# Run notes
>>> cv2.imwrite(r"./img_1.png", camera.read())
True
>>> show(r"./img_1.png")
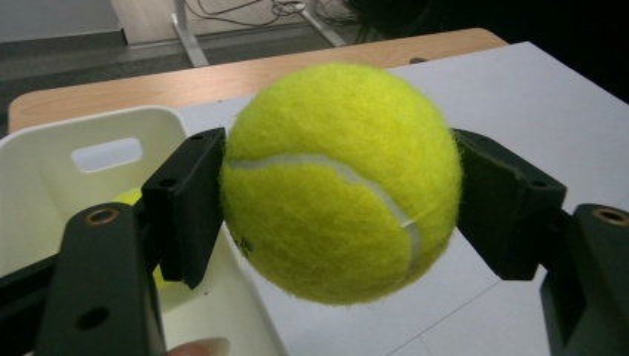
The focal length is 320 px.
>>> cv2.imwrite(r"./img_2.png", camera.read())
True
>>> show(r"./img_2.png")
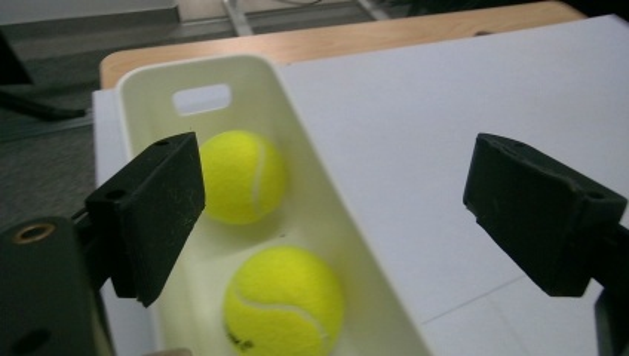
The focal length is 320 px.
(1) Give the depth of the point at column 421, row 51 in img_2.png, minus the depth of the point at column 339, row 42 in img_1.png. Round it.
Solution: -58 inches.
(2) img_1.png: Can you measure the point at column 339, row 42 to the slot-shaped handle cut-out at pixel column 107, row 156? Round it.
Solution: 72 inches.
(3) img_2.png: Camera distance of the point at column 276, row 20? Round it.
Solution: 70 inches.
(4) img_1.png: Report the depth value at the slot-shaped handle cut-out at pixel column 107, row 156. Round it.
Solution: 12 inches.
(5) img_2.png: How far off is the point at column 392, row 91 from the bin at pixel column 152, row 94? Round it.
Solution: 10 inches.
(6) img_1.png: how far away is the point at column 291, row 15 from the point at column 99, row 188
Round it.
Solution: 85 inches.
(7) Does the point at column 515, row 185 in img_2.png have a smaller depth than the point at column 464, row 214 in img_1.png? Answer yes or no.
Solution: Yes.
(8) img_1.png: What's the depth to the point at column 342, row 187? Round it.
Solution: 3 inches.
